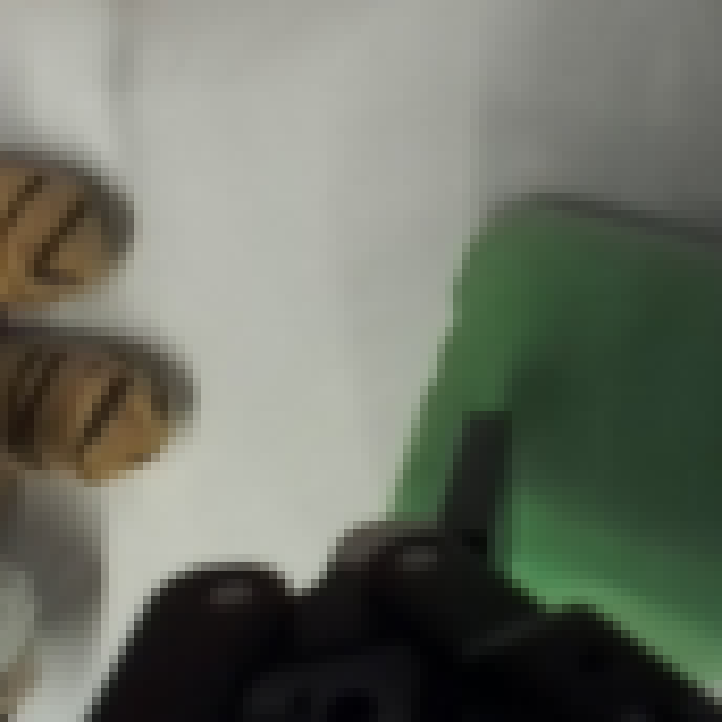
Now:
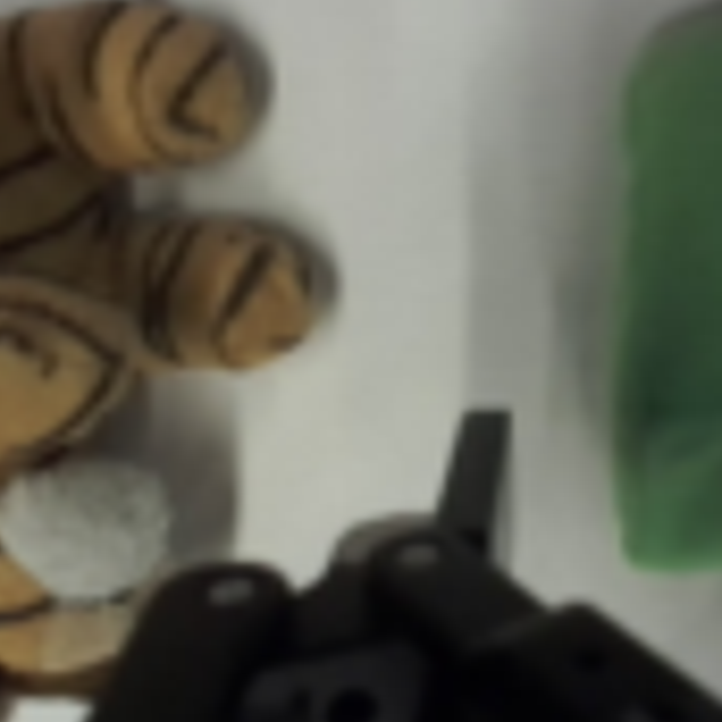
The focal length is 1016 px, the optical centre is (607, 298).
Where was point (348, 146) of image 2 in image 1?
[202, 284]
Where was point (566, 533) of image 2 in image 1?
hidden
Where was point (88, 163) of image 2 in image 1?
out of view
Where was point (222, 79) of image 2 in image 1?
[84, 234]
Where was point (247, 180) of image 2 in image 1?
[110, 305]
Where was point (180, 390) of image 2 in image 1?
[46, 493]
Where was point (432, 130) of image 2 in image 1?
[276, 275]
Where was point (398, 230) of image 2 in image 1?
[247, 357]
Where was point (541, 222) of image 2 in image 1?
[373, 357]
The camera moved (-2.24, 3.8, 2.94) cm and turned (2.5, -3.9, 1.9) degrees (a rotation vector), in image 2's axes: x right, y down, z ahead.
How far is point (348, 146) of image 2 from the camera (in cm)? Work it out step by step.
Same point in image 1: (202, 284)
Lens distortion: small
Without the rotation = (202, 284) rotated by (-2.5, 3.9, -1.9) degrees = (280, 340)
Shift in y = 340 - 146 = 194 px
Pixels from centre = 340 - 298 = 42 px
Depth = (focal length * move down - pixels from centre * move ahead) / shift = (1016 * 3.8 - 42 * 2.94) / 194 = (3860.8 - 123.48) / 194 = 3737.32 / 194 = 19.3 cm
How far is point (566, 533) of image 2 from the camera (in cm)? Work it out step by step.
Same point in image 1: hidden, so can't triangulate
Depth ≈ 20.7 cm
